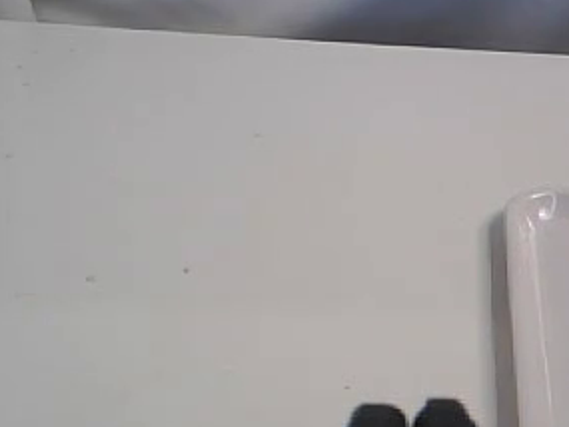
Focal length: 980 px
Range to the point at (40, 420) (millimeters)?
Around 380 millimeters
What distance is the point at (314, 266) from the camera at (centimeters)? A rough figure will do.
Around 46 centimeters
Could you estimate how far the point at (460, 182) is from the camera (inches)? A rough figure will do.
Around 21 inches
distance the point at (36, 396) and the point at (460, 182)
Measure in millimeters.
Around 250 millimeters
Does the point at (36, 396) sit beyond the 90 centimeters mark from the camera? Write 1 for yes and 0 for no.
0
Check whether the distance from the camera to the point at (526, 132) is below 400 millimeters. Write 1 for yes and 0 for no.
0
